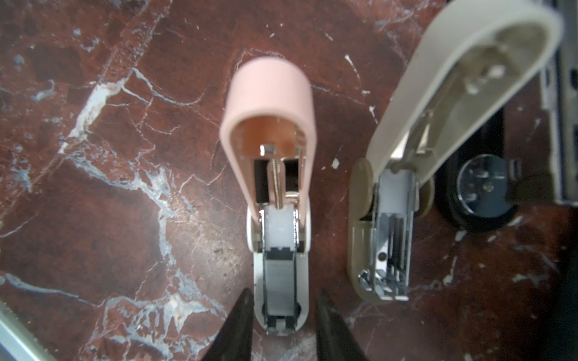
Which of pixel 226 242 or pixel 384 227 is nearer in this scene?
pixel 384 227

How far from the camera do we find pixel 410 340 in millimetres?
106

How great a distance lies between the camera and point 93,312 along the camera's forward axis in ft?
0.372

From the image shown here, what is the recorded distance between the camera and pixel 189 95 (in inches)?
4.55

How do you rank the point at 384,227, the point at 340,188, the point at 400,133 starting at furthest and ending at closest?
the point at 340,188 > the point at 384,227 > the point at 400,133

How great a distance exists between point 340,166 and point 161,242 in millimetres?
107

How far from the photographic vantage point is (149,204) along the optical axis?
11.4cm

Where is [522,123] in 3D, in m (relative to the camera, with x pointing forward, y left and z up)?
(0.109, -0.129, 0.029)

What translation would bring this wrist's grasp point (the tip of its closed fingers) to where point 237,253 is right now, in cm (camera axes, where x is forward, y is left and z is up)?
(1.7, 2.3, 1.4)

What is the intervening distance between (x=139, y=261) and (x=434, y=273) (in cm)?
16.0

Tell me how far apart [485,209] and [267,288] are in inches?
4.35

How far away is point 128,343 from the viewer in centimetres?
11.2

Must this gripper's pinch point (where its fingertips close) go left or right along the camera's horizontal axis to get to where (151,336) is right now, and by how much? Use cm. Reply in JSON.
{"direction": "left", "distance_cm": 7.0}

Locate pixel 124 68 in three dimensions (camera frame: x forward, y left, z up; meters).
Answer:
(0.118, 0.091, 0.062)

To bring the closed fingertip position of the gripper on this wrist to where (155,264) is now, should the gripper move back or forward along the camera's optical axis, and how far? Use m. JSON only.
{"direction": "forward", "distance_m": 0.019}

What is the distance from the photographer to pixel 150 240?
0.114m

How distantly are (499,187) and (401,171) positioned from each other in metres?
0.055

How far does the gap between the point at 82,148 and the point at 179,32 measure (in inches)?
3.30

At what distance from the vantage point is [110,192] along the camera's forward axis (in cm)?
11.5

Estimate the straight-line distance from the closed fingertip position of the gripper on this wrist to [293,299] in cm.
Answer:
0.7

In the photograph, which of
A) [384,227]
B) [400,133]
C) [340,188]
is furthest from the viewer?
[340,188]

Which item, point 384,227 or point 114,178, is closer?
point 384,227

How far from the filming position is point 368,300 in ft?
0.329

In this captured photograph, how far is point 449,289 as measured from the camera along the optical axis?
0.106m

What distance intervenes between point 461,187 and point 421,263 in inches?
1.63

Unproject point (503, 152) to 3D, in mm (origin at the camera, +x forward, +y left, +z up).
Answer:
(95, -104, 13)
